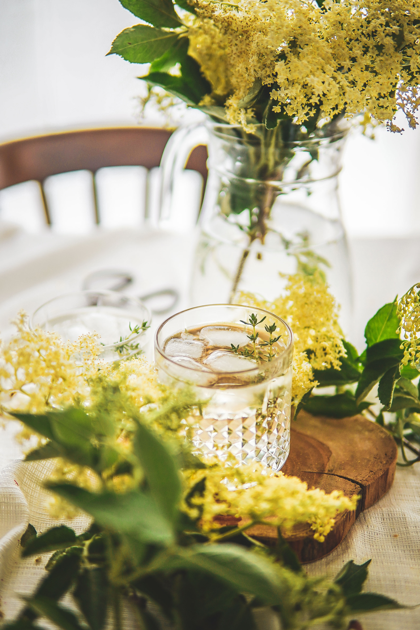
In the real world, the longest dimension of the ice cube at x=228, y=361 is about 3.2 cm.
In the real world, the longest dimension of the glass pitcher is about 20.5 cm.
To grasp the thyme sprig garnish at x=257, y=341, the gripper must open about 2.8 cm.
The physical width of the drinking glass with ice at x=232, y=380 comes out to 7.8 cm.
